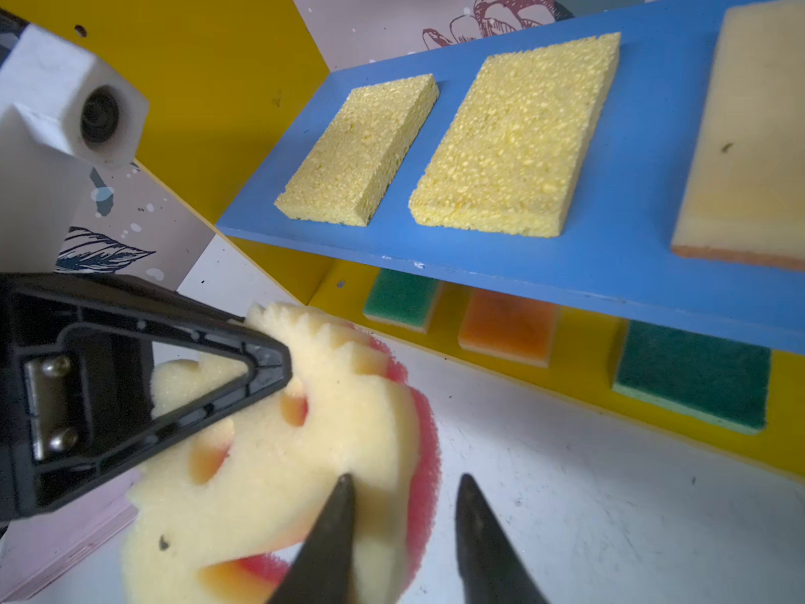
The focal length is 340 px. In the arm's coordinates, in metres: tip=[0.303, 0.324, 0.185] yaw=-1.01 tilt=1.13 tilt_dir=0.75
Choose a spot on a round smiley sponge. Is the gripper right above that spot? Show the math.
Round smiley sponge: pixel (290, 471)
Going straight down, the gripper lands at: (401, 490)
Gap right in the picture ≈ -0.033 m
Gap up in the picture ≈ 0.005 m
Picture right, in the arm's axes = (cos(yaw), sin(yaw)) = (cos(-1.01), sin(-1.01)) = (0.532, -0.847)
Picture up, in the arm's axes = (-sin(yaw), cos(yaw)) = (0.847, 0.532)
Move = gap right * picture right + gap up * picture up = -0.033 * (0.532, -0.847) + 0.005 * (0.847, 0.532) = (-0.013, 0.031) m
Goal = tip + move = (0.303, 0.324) + (-0.013, 0.031) = (0.290, 0.355) m
Length of the move = sqrt((-0.013)^2 + 0.031^2) = 0.034 m
Lined up (within 0.02 m)? 0.034 >= 0.02, so no
